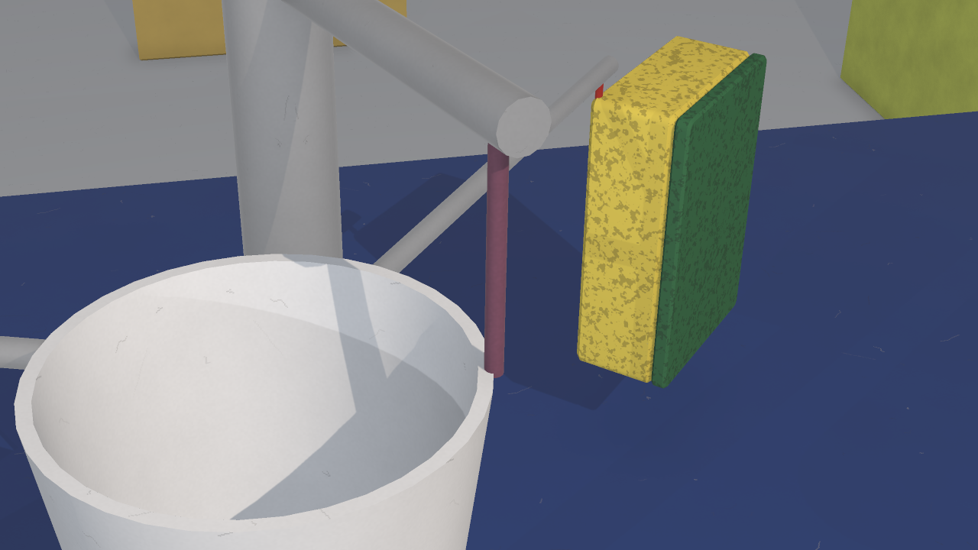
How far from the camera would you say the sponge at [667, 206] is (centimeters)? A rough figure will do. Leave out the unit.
50

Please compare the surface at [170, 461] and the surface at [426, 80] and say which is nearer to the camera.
surface at [426, 80]

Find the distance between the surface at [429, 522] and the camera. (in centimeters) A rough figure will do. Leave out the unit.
25

